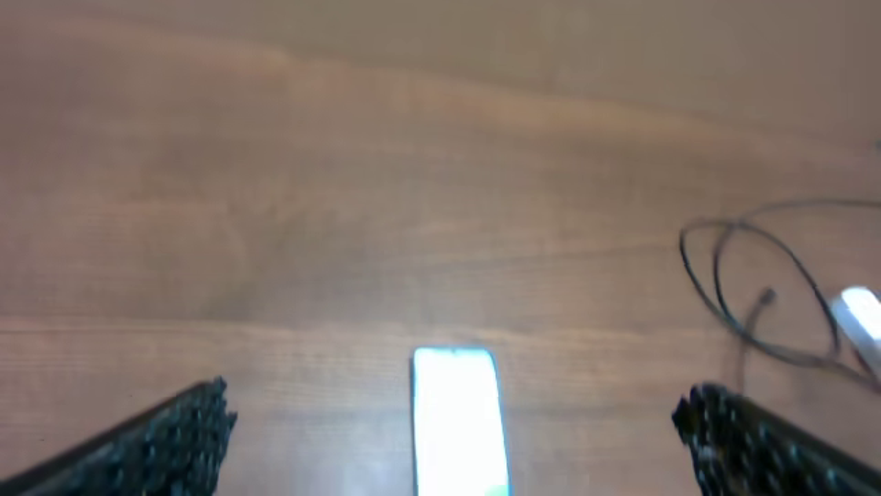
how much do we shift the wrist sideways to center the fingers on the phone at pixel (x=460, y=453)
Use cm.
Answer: right 1.5 cm
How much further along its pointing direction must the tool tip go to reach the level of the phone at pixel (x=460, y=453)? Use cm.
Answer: 17.9 cm
